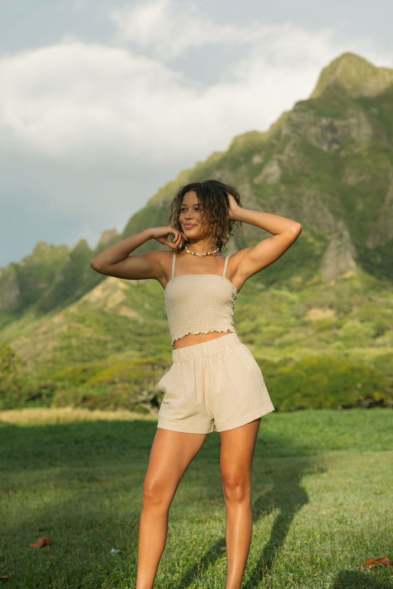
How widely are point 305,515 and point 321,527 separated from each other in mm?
651

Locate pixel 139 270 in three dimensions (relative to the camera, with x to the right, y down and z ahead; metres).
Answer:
(-0.34, -0.14, 3.06)

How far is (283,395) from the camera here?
25.9 metres

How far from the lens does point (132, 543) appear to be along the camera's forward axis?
390cm

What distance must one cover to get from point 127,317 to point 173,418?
65.0m

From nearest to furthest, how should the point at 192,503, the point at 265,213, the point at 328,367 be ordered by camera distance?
the point at 265,213 < the point at 192,503 < the point at 328,367

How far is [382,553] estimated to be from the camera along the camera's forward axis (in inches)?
129

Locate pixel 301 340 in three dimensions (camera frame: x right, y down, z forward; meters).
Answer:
(10.88, 4.72, 52.66)

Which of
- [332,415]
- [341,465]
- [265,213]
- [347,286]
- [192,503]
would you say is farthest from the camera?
[347,286]

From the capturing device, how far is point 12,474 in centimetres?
954

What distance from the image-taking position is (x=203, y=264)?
3.01m

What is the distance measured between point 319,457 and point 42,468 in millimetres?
5959

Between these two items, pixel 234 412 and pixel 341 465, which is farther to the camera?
pixel 341 465

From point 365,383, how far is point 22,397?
17201 millimetres

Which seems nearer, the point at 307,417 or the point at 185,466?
the point at 185,466

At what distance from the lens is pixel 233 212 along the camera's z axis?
310 cm

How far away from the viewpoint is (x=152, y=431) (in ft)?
54.9

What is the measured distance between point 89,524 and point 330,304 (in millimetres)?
60342

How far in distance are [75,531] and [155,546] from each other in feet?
7.57

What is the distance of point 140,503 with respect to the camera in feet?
18.8

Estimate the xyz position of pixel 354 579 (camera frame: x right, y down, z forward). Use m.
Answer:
(0.88, 1.59, 2.84)

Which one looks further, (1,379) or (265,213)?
(1,379)

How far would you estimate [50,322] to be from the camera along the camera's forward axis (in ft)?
232
